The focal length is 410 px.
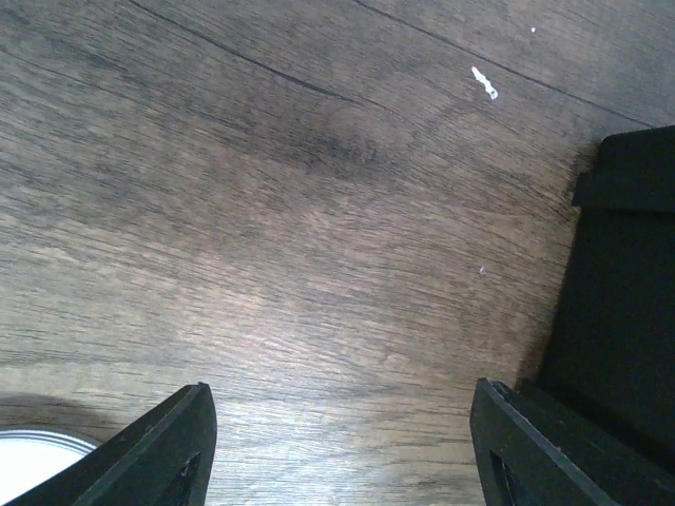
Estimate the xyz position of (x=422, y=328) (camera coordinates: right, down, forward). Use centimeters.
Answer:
(3.2, 2.9, 16.6)

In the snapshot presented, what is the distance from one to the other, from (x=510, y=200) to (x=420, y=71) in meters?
0.063

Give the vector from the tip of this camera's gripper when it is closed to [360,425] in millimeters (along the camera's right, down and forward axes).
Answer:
(7, 33, 70)

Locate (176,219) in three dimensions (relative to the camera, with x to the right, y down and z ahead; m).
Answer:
(-0.055, -0.012, 0.136)

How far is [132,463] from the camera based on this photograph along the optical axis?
0.061 m

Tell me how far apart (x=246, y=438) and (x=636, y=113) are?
0.690 feet

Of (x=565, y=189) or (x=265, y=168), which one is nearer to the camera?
(x=265, y=168)

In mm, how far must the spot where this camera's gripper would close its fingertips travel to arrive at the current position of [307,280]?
63

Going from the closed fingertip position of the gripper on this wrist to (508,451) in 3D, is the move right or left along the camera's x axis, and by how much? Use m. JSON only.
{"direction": "right", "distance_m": 0.029}

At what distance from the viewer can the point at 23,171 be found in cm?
12.3

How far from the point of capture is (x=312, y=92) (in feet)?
0.463

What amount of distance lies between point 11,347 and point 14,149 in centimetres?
6.2

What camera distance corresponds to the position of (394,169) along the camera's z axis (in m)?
0.153

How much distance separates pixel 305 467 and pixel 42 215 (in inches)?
5.07

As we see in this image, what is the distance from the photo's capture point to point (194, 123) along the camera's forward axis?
133 mm

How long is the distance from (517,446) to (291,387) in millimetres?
100

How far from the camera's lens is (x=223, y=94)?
13.4cm

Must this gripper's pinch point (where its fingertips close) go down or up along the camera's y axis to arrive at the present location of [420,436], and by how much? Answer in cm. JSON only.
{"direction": "down", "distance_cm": 4.1}

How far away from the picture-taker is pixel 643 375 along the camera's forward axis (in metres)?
0.134

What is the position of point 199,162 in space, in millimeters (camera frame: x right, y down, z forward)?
(-47, -31, 135)

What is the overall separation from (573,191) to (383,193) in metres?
0.086

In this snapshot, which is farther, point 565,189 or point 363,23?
point 565,189

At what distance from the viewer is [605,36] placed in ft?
0.549

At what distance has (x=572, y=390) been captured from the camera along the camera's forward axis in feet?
0.532

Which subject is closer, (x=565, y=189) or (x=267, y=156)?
(x=267, y=156)
